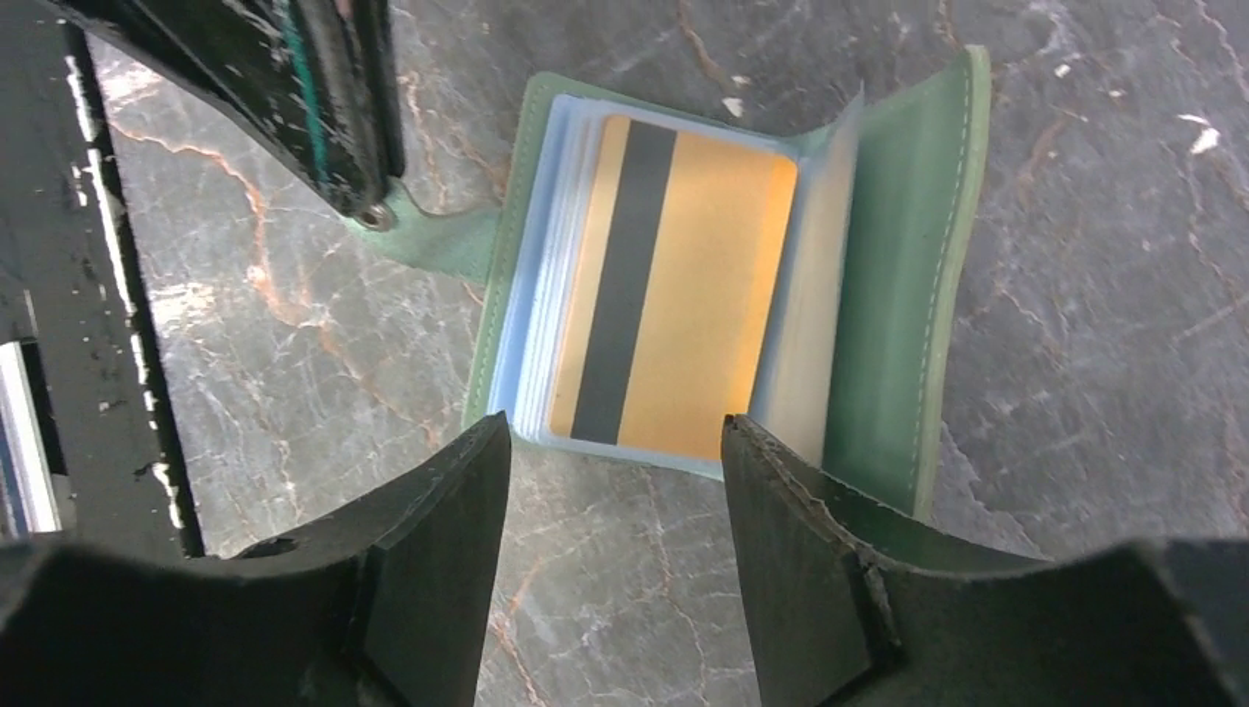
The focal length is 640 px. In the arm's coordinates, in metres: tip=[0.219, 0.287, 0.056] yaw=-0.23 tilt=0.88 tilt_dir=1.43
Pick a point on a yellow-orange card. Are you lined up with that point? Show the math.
Yellow-orange card: pixel (692, 295)
Going straight down, the gripper lands at: (624, 416)
Offset right in the image ≈ 0.018 m
Offset up in the image ≈ 0.033 m
Image right, in the arm's axes = (cos(yaw), sin(yaw)) = (cos(-0.23), sin(-0.23)) = (0.974, -0.228)
Image up, in the arm's axes = (-sin(yaw), cos(yaw)) = (0.228, 0.974)
Move = offset right × image right + offset up × image up = 0.018 × (0.974, -0.228) + 0.033 × (0.228, 0.974) = (0.025, 0.028) m
New position = tip + move = (0.219, 0.287) + (0.025, 0.028) = (0.244, 0.315) m
Length of the move = √(0.025² + 0.028²) = 0.038 m
Lined up (within 0.02 m)? 0.038 ≥ 0.02, so no
